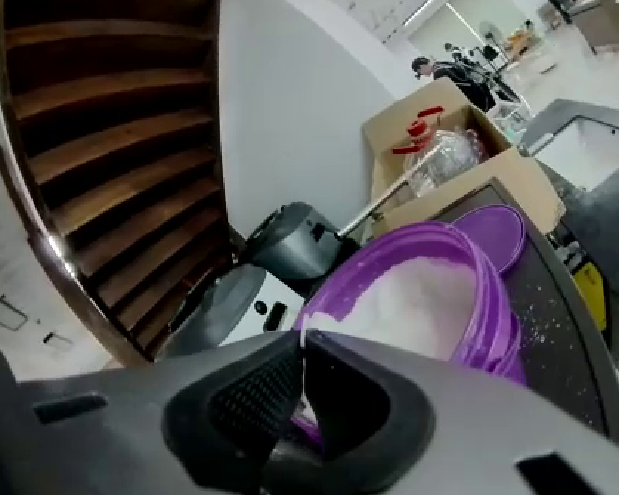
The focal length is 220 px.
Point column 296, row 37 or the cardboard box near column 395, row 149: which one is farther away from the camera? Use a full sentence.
Between point column 296, row 37 and the cardboard box near column 395, row 149, the object deeper in the scene is point column 296, row 37.
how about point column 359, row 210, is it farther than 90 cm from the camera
Yes.
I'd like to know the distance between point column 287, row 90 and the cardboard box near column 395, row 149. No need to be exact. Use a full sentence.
In the real scene, point column 287, row 90 and the cardboard box near column 395, row 149 are separated by 97 cm, point to point.
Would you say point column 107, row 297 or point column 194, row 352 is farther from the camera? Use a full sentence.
Of the pair point column 107, row 297 and point column 194, row 352, the one farther out is point column 107, row 297.
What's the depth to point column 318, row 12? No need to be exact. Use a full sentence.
Seen from the camera, point column 318, row 12 lies at a depth of 101 cm.
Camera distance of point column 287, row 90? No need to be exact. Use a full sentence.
Point column 287, row 90 lies at roughly 120 cm from the camera.
